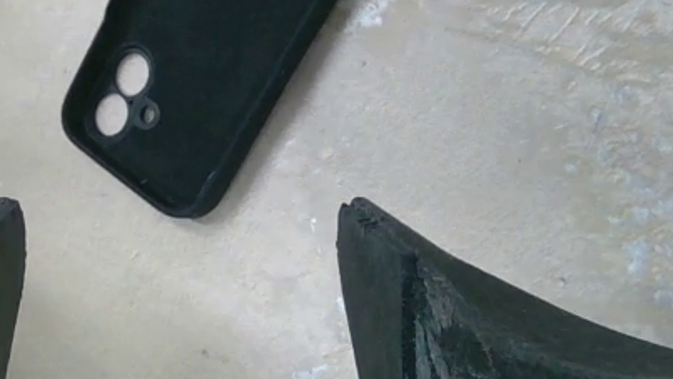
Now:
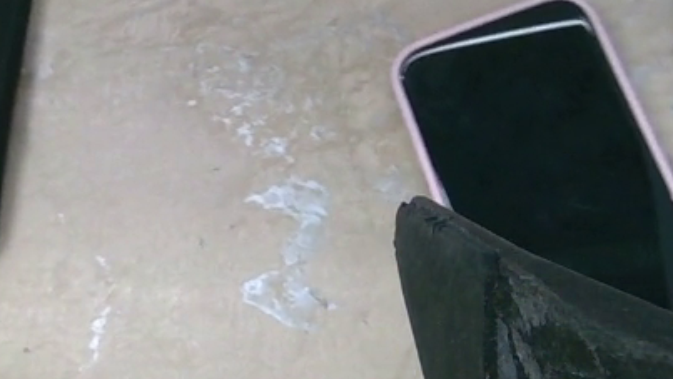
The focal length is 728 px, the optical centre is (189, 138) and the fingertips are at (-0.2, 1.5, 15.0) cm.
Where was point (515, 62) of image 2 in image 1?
out of view
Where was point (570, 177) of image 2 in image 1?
out of view
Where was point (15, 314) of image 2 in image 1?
[208, 304]
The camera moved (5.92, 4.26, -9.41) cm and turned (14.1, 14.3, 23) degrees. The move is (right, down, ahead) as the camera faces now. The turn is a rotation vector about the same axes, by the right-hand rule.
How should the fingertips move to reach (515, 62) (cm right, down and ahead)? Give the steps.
Match in image 1: out of view, so can't triangulate
Depth by eye ≈ 26.3 cm
Right of the camera = (x - centre x) * depth / focal length = (515 - 189) * 26.3 / 728 = 11.8 cm
Down from the camera = (y - centre y) * depth / focal length = (62 - 138) * 26.3 / 728 = -2.7 cm
Offset = (right, down, depth) - fingertips = (11.8, -2.7, 26.3) - (-0.2, 1.5, 15.0) = (12.0, -4.2, 11.3) cm
Between the fingers? no
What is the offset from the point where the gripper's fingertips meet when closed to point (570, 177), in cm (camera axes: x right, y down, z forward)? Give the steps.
Match in image 1: out of view, so can't triangulate
Depth by eye ≈ 25.0 cm
Right of the camera = (x - centre x) * depth / focal length = (570 - 189) * 25.0 / 728 = 13.1 cm
Down from the camera = (y - centre y) * depth / focal length = (177 - 138) * 25.0 / 728 = 1.3 cm
Offset = (right, down, depth) - fingertips = (13.1, 1.3, 25.0) - (-0.2, 1.5, 15.0) = (13.3, -0.2, 10.0) cm
Between the fingers? no
